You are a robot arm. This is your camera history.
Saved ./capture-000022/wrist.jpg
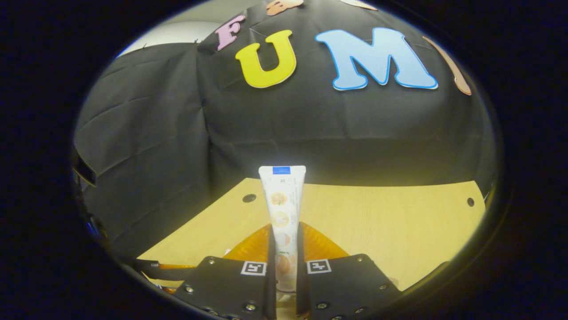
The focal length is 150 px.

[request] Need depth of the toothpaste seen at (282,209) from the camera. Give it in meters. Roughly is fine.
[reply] Roughly 0.12 m.
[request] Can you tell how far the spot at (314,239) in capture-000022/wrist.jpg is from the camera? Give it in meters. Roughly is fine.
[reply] Roughly 0.10 m.
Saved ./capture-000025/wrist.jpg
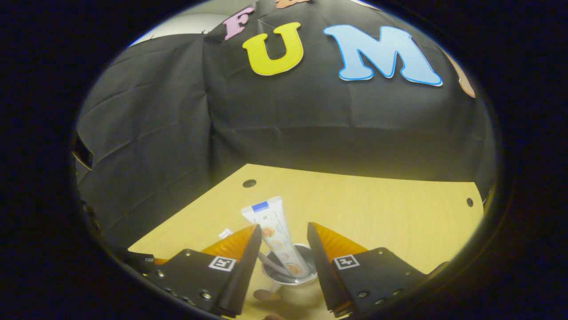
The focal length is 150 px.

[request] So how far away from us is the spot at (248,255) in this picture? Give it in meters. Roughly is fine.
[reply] Roughly 0.09 m.
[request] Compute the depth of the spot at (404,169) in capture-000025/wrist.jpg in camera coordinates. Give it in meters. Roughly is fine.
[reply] Roughly 0.35 m.
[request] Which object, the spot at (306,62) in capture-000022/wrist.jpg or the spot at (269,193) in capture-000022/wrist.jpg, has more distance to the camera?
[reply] The spot at (306,62) in capture-000022/wrist.jpg.
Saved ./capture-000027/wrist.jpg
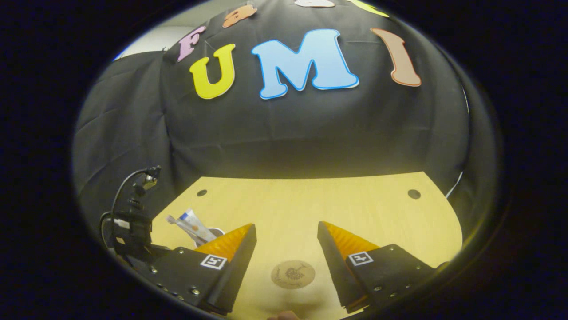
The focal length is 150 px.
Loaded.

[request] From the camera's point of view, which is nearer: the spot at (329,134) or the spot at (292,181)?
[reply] The spot at (329,134).
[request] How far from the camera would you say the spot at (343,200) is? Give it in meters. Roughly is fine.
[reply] Roughly 0.40 m.
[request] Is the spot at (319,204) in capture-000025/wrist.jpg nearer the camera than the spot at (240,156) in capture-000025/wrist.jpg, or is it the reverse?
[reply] The spot at (319,204) in capture-000025/wrist.jpg.
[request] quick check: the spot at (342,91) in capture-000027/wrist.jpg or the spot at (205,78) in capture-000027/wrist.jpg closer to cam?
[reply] The spot at (342,91) in capture-000027/wrist.jpg.
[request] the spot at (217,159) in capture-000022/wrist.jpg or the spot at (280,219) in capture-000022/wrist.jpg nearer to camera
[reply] The spot at (280,219) in capture-000022/wrist.jpg.
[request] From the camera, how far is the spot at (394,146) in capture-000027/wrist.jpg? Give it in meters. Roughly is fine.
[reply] Roughly 0.40 m.
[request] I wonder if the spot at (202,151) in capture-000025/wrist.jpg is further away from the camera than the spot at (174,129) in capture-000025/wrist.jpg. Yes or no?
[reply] Yes.
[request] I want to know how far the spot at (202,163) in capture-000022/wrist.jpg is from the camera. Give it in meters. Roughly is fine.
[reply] Roughly 0.84 m.
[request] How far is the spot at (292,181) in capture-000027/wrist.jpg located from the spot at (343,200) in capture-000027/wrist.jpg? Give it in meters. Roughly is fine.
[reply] Roughly 0.23 m.
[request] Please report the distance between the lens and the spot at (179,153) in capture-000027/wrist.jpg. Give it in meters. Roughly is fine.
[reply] Roughly 0.80 m.
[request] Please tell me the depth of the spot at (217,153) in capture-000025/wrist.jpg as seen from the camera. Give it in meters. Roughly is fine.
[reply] Roughly 0.94 m.
